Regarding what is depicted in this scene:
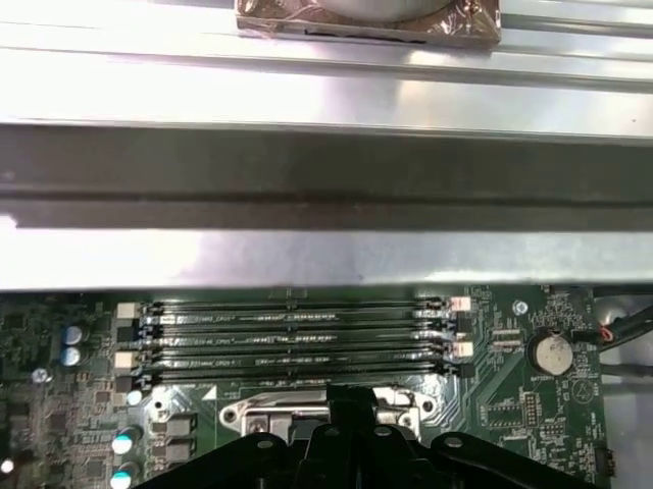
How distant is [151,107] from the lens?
0.224 meters

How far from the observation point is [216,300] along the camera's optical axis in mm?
186

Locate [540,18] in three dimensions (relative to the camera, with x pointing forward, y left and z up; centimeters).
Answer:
(26.0, -14.0, 15.1)

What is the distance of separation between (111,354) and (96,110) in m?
0.132

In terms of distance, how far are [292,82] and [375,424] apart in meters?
0.194

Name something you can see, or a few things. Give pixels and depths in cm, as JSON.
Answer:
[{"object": "coin battery", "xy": [552, 352], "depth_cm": 20.4}]

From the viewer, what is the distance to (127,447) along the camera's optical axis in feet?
0.569

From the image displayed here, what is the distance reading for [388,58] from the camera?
24.6 cm

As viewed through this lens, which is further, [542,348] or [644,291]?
[644,291]

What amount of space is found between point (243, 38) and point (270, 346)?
17.7cm

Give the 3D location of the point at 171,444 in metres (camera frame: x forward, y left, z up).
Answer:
(0.178, 0.068, -0.086)

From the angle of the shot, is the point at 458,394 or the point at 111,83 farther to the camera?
the point at 111,83

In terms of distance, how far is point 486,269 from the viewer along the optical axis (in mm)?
185

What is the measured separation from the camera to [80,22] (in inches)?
8.73

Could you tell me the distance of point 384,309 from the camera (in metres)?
0.200

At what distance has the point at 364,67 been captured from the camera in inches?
9.60

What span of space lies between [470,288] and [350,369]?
0.074 meters

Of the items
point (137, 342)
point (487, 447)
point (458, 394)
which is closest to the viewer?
point (487, 447)
